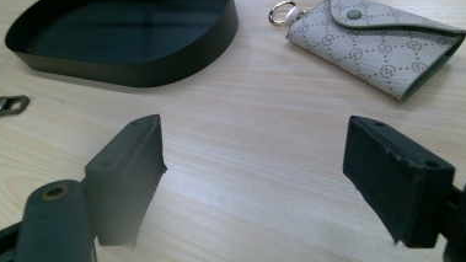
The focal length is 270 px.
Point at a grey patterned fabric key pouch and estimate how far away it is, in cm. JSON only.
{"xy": [387, 44], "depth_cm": 17.9}
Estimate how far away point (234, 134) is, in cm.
19.2
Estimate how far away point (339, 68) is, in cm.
20.6
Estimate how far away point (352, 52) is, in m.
0.187
